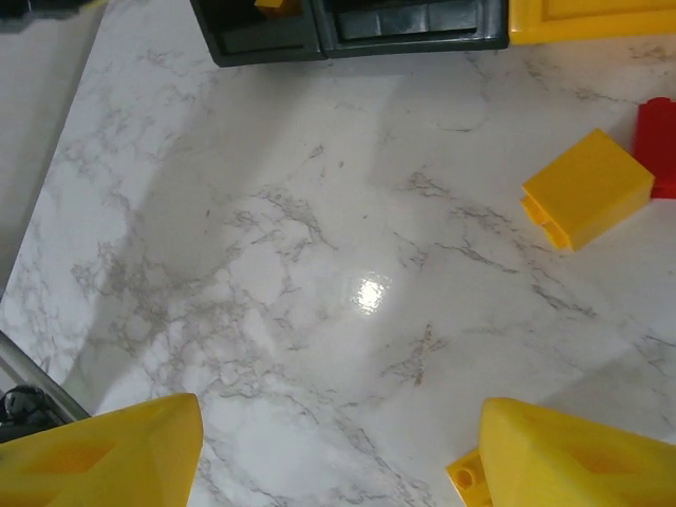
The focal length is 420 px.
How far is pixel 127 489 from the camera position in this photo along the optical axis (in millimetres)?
64

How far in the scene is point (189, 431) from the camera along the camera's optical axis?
0.087m

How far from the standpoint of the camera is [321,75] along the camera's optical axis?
0.319 meters

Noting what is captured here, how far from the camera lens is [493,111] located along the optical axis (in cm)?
23.7

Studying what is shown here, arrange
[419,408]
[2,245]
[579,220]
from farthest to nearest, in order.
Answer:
[2,245]
[419,408]
[579,220]

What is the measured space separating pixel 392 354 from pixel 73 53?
2.196 ft

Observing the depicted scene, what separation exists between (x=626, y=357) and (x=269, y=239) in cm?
22.7

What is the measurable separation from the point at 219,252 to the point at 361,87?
16.9 centimetres

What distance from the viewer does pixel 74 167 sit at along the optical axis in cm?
52.4

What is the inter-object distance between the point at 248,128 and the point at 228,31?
74 mm

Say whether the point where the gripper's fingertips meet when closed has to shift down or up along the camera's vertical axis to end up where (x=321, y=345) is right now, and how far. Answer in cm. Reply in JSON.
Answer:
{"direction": "down", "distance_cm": 2.1}

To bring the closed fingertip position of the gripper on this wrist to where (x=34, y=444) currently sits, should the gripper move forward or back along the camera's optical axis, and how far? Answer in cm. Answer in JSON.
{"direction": "back", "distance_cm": 2.5}

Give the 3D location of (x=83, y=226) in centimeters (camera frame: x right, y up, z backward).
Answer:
(-29.2, 3.5, -47.4)

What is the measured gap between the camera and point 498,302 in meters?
0.213

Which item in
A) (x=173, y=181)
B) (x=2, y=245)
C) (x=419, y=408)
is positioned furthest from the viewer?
(x=2, y=245)

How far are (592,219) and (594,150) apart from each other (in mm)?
30

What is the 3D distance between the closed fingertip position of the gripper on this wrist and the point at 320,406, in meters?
0.173

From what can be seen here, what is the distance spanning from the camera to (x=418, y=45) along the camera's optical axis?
23.9 cm

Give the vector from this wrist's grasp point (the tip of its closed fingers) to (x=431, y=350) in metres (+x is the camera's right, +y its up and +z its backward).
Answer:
(0.050, -0.015, -0.133)

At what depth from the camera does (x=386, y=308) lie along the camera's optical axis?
9.72 inches

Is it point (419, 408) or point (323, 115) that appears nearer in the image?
point (419, 408)

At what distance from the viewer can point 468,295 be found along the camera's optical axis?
222 millimetres

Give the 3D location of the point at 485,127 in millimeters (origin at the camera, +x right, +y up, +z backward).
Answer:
(85, 74, -238)

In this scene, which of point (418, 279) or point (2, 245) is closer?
point (418, 279)

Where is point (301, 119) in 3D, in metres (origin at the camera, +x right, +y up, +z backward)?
(-0.028, 0.106, -0.320)

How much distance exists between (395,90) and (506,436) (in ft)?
0.808

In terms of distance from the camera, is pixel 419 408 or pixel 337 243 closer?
pixel 419 408
